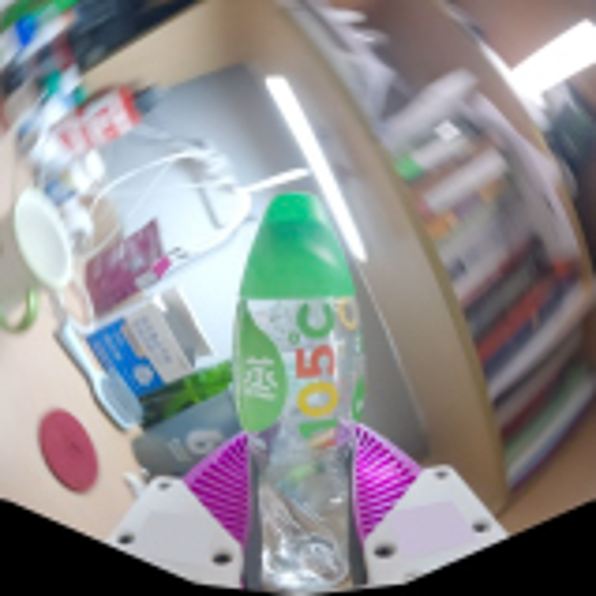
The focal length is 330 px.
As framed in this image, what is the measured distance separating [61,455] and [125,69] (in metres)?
0.63

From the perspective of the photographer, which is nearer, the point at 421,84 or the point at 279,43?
the point at 279,43

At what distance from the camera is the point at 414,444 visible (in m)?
0.74

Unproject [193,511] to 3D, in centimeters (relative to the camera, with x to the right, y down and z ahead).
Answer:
(-3.1, 6.2, 7.7)

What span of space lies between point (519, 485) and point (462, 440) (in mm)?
150

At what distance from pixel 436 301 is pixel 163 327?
0.36 metres

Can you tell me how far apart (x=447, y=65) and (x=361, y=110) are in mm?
382

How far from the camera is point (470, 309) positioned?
0.42 metres

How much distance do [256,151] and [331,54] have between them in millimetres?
389

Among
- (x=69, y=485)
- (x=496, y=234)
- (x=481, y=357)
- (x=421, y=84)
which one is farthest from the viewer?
(x=421, y=84)

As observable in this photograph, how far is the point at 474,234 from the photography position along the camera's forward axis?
0.42 metres

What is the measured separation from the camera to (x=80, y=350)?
1.138 feet

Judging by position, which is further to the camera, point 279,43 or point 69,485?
point 279,43

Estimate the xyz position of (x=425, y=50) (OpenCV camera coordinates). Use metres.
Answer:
(0.279, -0.545, 0.522)

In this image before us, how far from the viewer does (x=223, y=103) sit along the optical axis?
0.69 metres

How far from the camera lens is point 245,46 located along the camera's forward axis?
0.53 m

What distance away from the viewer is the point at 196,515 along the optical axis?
75 millimetres

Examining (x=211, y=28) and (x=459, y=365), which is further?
(x=211, y=28)

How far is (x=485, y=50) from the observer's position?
0.39 m

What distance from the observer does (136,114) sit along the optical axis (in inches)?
19.14

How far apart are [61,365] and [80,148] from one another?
0.40m

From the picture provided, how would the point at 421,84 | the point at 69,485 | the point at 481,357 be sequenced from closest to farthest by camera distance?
the point at 69,485
the point at 481,357
the point at 421,84

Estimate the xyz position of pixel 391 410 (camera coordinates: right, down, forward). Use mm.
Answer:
(224, 268, 731)
